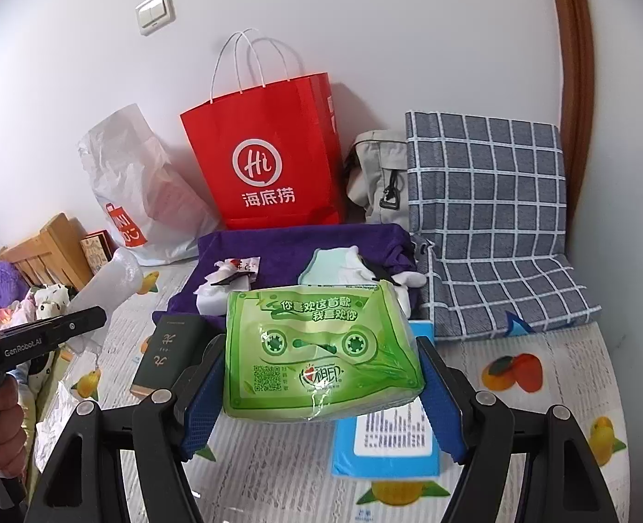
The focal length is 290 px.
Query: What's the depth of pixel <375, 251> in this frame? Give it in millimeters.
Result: 430 millimeters
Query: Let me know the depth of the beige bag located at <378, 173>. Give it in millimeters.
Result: 431 millimeters
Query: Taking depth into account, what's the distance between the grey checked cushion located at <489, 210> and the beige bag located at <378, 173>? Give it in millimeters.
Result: 182 millimeters
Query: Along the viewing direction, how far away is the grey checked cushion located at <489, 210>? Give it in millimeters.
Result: 347 millimeters
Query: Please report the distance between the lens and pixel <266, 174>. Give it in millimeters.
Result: 440 millimeters
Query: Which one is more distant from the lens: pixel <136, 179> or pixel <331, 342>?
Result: pixel <136, 179>
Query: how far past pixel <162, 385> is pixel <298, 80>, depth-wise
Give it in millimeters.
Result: 82 millimeters
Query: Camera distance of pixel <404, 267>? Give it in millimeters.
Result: 366 millimeters
